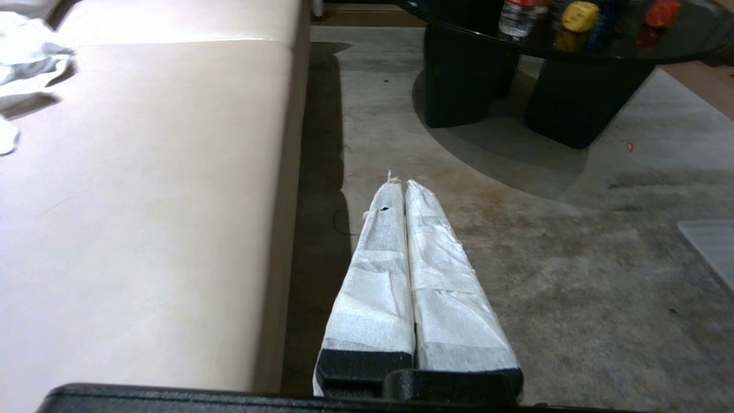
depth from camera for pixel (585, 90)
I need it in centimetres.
112.9 centimetres
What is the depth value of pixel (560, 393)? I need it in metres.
0.715 metres
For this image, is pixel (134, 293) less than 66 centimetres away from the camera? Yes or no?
Yes
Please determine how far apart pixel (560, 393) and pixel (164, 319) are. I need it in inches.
28.5 inches
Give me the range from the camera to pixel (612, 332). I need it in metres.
0.799 metres
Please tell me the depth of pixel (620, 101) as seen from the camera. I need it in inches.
42.8 inches
